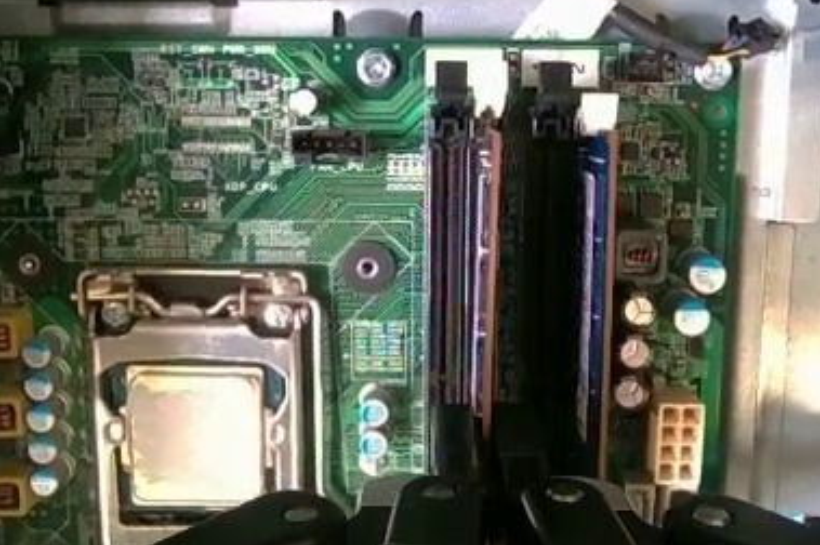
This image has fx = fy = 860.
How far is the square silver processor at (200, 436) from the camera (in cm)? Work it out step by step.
Physical span ≈ 3.1 cm
Endpoints: (126, 436), (267, 436)
Span in pixels = 267 - 126 = 141 px
Depth = focal length * physical span / span in pixels = 860 * 3.1 / 141 = 18.9 cm
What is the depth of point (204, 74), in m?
0.183
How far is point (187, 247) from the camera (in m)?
0.188
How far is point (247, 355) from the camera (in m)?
0.187
